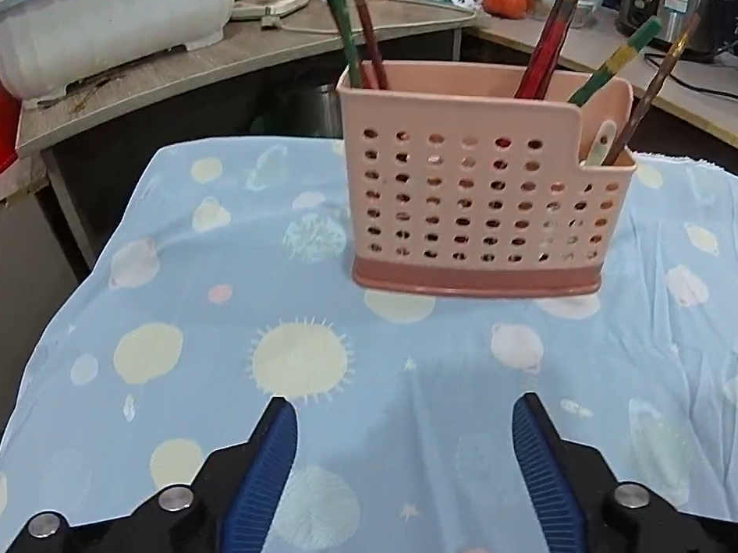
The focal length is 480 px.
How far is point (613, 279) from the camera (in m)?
0.352
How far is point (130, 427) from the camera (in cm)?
25.0
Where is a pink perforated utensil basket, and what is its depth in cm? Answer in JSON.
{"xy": [472, 188], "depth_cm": 28.4}
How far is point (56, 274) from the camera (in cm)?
60.1
